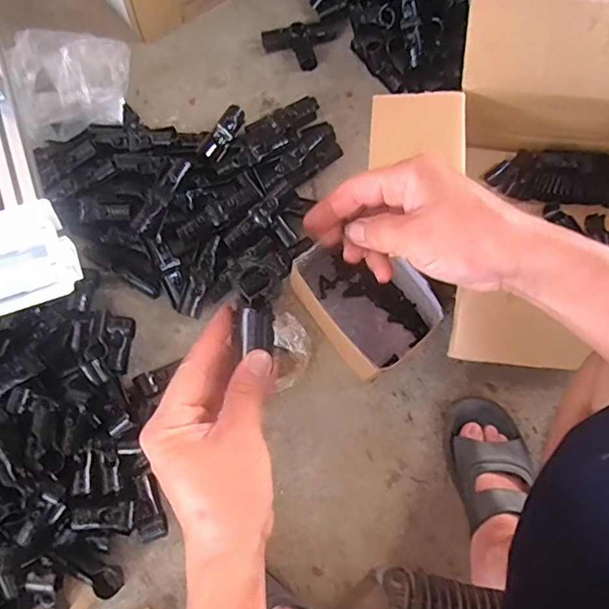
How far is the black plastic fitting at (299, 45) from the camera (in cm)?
92.4
